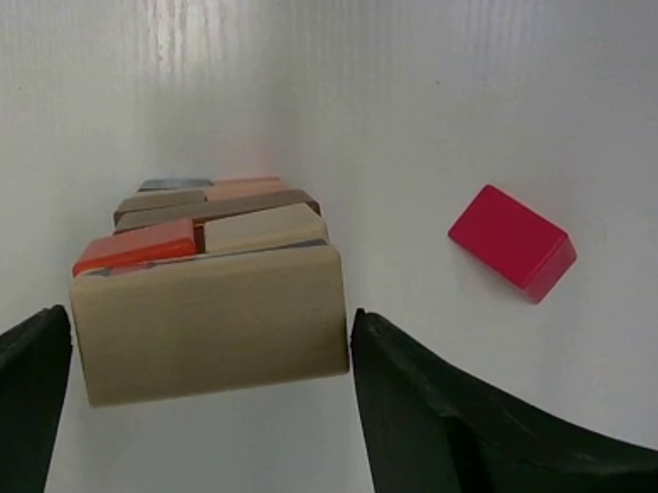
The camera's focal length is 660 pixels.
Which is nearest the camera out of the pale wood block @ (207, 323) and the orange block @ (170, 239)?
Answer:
the pale wood block
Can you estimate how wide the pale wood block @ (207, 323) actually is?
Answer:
around 2.9 centimeters
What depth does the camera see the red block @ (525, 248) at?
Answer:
around 27.8 centimeters
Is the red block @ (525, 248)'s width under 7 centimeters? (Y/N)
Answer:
Y
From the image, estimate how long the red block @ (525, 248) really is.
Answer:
around 5.3 centimeters
